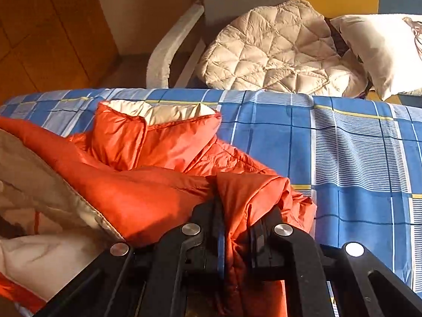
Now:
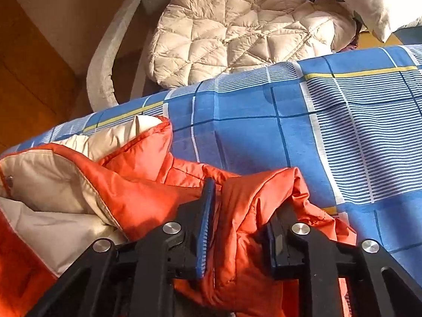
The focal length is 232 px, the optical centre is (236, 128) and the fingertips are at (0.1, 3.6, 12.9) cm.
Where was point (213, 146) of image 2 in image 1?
[246, 138]
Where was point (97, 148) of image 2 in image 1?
[161, 115]
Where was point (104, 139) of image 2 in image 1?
[169, 111]
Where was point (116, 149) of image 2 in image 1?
[178, 120]
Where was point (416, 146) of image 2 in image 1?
[375, 165]
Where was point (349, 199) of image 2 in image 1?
[320, 187]
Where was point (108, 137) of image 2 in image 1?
[173, 111]
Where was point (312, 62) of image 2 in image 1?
[321, 98]
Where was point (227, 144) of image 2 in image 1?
[255, 139]
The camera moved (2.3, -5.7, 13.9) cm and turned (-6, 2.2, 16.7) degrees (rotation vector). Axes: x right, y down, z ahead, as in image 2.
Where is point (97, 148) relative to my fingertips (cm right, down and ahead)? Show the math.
Same point in image 1: (161, 115)
Lens distortion: too large to triangulate
Depth ≈ 23.9 cm
Right of the camera ≈ -16.4 cm
Down from the camera ≈ 2.4 cm
From the fingertips = (right, down, depth) − fingertips = (-16.4, 2.4, 23.9) − (0.1, 3.6, 12.9) = (-16.5, -1.2, 11.0) cm
Would closing now pinch that exact spot? no
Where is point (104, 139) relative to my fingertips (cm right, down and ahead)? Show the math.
Same point in image 1: (169, 111)
Lens distortion: too large to triangulate
Depth ≈ 24.2 cm
Right of the camera ≈ -15.5 cm
Down from the camera ≈ 1.3 cm
From the fingertips = (right, down, depth) − fingertips = (-15.5, 1.3, 24.2) − (0.1, 3.6, 12.9) = (-15.6, -2.3, 11.3) cm
Would closing now pinch that exact spot? no
